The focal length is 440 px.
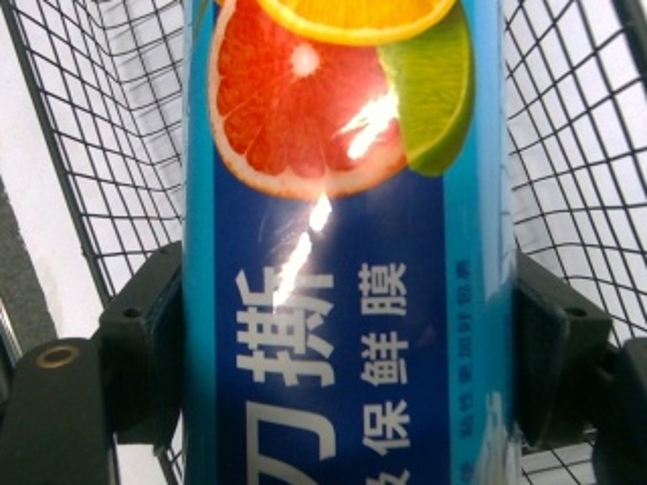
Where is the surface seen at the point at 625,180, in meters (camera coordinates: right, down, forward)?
(0.112, -0.023, 0.173)

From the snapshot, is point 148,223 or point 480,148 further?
point 148,223

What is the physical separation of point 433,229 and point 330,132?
0.064 feet

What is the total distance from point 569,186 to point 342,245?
0.15 metres

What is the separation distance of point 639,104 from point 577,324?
0.460 feet

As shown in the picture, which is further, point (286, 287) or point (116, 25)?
point (116, 25)

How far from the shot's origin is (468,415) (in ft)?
0.21

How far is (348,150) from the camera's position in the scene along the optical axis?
0.06 m

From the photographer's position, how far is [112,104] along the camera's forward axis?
18.8 cm

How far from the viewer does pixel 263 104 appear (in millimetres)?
62

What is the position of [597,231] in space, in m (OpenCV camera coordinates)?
(0.104, -0.004, 0.176)

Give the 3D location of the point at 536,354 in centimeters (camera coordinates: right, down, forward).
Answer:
(3.5, 1.9, 7.6)

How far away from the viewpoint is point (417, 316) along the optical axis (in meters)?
0.06

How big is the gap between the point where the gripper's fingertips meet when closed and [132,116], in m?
0.13

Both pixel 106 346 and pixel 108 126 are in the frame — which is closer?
pixel 106 346

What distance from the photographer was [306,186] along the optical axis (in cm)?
6.1

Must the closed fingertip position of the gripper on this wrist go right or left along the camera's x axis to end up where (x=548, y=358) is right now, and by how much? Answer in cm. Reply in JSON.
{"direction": "right", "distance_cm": 3.6}

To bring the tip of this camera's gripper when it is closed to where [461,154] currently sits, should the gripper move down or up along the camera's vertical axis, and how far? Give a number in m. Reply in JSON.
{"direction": "up", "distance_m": 0.020}

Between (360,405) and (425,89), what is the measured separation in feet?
0.15

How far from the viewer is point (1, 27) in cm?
19.1

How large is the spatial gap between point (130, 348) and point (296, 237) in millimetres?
32

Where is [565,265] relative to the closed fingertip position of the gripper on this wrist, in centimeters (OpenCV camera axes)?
(9.6, 0.2, 6.9)

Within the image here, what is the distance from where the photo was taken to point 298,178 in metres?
0.06

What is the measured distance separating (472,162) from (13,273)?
110.9 centimetres

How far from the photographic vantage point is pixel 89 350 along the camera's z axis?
0.06 metres
